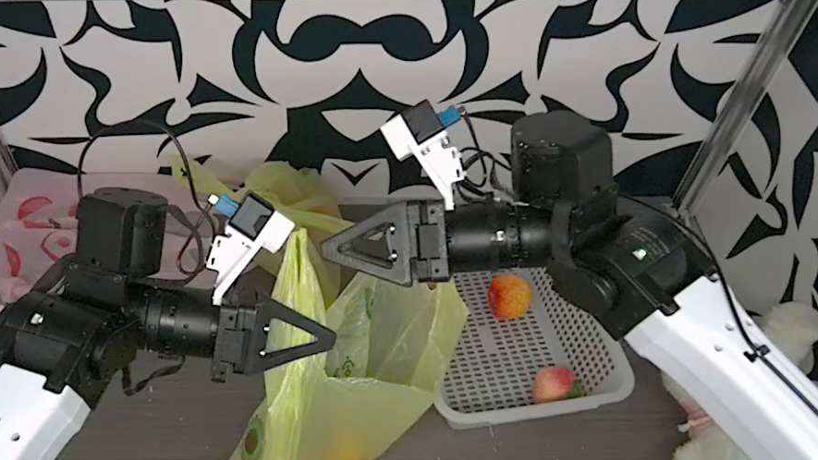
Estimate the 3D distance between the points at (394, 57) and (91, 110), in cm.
48.8
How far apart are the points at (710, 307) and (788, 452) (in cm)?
10.0
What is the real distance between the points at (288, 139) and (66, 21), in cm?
37.8
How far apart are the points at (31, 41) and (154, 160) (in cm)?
26.8
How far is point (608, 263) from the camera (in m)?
0.479
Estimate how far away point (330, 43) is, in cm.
104.9
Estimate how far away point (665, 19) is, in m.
1.015
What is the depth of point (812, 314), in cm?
94.5
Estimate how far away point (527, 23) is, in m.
1.022
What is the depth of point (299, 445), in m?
0.623
